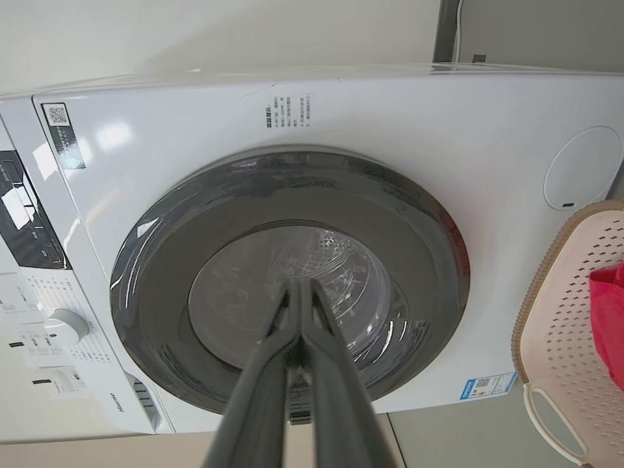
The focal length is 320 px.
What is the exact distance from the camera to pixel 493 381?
1.904 ft

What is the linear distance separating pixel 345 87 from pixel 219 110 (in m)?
0.118

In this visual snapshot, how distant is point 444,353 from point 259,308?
0.307m

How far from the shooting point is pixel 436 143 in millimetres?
329

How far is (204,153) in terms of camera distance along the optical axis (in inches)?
12.08

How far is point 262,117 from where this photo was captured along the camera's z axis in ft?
0.971

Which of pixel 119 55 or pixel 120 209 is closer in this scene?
pixel 120 209

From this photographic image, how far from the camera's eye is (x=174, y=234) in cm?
33.3

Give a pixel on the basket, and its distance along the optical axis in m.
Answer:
[558, 305], 0.370 m

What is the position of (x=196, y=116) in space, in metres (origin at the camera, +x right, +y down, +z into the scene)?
(-0.107, -0.109, 0.290)

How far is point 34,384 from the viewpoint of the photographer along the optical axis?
0.732 metres

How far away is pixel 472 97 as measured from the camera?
311mm

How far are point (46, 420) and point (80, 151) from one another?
930 mm

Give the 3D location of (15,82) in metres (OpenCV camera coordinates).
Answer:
(-0.546, -0.279, 0.538)

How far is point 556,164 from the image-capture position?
36.3 centimetres

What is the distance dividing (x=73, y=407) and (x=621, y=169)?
3.918 ft

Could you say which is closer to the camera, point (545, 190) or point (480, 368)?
point (545, 190)
